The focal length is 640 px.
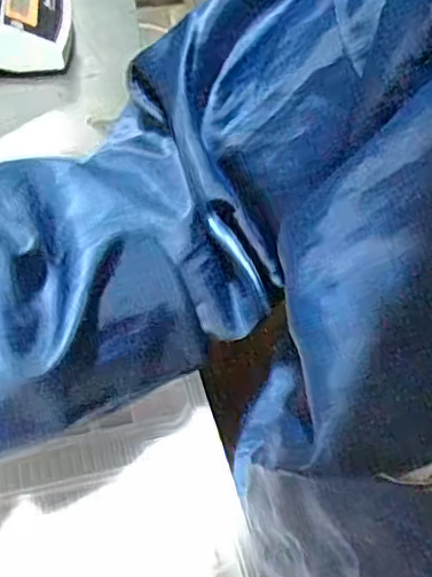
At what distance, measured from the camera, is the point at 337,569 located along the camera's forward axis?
0.694 feet

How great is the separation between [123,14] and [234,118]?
763 mm

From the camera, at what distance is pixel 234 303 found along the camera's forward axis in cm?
33.3

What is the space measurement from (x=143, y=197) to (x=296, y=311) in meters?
0.11

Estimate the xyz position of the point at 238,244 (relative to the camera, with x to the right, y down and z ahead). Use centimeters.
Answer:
(1.1, -2.2, 32.0)

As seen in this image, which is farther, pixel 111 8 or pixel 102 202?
pixel 111 8

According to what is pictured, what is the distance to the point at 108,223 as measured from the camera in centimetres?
28.4

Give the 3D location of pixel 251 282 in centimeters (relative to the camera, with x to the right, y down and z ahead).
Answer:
(1.8, -0.3, 33.5)

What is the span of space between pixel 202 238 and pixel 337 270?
10.8 cm

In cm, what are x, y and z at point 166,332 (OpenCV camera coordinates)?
(-2.4, 2.1, 31.2)

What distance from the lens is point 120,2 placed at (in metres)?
0.95

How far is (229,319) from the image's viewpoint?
1.094 feet

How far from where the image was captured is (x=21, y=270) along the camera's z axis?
267 mm

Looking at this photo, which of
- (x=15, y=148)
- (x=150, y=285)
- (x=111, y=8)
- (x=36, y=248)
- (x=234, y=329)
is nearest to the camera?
(x=36, y=248)

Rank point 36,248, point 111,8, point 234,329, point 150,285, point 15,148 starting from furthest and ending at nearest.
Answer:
point 111,8
point 15,148
point 234,329
point 150,285
point 36,248

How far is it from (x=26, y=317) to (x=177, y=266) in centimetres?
7.5

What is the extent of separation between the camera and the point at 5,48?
26.17 inches

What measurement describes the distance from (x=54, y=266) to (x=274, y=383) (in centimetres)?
20.5

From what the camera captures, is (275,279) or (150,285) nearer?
(150,285)

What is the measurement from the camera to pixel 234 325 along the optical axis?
337 mm

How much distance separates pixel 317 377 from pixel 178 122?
15.3 centimetres

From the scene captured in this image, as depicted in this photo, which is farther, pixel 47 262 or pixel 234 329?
pixel 234 329

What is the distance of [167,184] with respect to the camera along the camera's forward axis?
12.10 inches
